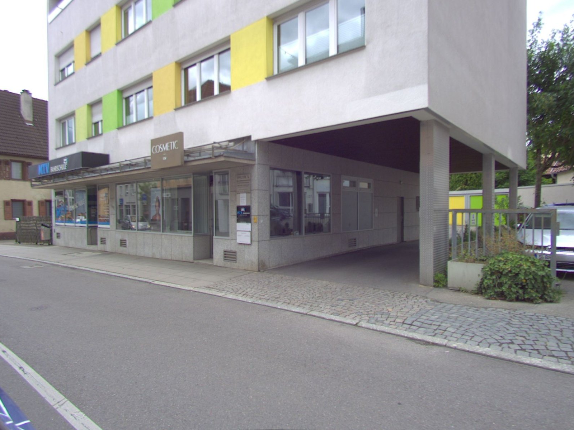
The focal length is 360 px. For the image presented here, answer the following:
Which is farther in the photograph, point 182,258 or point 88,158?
point 88,158

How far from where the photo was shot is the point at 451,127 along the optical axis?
766 cm

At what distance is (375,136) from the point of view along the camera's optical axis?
8.73 metres

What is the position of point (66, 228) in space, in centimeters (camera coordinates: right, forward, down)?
(-1046, 1667, 61)

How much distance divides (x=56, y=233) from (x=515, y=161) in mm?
20554

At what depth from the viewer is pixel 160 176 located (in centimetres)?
1131

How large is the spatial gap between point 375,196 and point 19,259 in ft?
42.8

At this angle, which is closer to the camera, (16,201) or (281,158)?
(281,158)

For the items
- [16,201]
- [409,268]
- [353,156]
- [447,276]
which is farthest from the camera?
[16,201]

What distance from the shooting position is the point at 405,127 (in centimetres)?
786

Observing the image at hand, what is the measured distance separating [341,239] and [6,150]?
25.0 metres

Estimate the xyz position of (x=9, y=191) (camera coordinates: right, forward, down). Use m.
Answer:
(-19.41, 24.55, -1.57)

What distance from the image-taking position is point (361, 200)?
12768 millimetres

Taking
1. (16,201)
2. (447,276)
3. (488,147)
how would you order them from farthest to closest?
(16,201) > (488,147) > (447,276)

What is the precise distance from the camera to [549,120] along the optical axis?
657 inches

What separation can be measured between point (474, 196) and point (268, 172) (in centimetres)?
2203

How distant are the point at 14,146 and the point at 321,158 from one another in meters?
24.9

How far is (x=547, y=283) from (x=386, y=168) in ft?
29.8

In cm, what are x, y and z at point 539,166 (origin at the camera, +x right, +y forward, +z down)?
(1190, 1718, -221)

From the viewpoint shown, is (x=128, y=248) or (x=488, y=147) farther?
(x=128, y=248)

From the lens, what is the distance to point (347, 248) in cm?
1197

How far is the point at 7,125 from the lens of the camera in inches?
1013

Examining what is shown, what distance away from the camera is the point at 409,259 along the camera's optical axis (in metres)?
9.80
